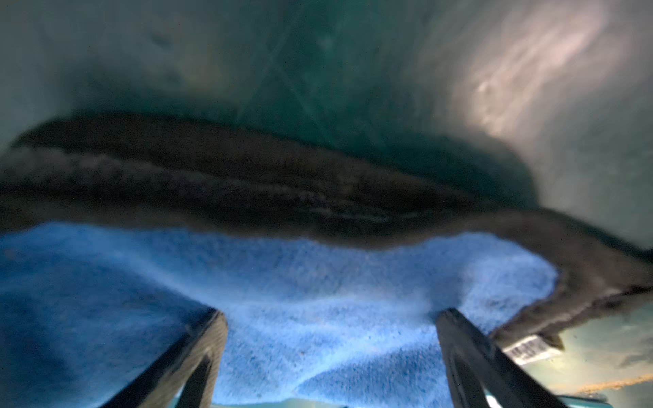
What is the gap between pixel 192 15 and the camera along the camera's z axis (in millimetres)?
40

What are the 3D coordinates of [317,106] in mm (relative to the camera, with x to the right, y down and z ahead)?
(-2, -18, 49)

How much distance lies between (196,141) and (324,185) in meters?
0.033

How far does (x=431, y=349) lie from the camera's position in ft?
0.341

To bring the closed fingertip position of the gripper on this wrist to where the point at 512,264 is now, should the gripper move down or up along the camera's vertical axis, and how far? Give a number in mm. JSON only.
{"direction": "up", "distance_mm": 29}

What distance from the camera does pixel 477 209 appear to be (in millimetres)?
62

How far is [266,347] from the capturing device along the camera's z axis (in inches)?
4.02

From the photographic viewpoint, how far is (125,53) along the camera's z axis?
0.044m

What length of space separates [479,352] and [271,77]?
0.089m

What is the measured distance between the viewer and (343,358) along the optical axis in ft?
0.361

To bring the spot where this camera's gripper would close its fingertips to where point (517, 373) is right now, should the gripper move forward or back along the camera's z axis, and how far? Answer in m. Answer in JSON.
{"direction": "back", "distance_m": 0.038}

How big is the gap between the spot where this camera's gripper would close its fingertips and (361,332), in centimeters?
1.5

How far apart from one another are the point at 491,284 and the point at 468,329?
1.8 cm

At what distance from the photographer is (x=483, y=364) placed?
65 mm

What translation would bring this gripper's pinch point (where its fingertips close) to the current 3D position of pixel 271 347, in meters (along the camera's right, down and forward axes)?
(-0.025, 0.013, 0.007)

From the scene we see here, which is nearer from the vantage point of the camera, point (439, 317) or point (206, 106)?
point (206, 106)

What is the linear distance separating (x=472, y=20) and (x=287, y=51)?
0.033 meters

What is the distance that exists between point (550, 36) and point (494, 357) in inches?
2.85

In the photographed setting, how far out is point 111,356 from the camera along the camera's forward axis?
0.088 metres

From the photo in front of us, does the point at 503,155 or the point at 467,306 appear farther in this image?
the point at 467,306

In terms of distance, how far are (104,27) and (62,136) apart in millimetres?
30

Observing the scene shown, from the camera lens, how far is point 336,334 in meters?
0.097

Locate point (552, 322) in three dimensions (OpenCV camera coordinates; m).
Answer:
(0.094, 0.050, 0.095)

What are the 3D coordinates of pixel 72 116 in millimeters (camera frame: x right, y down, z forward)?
(-58, -16, 52)
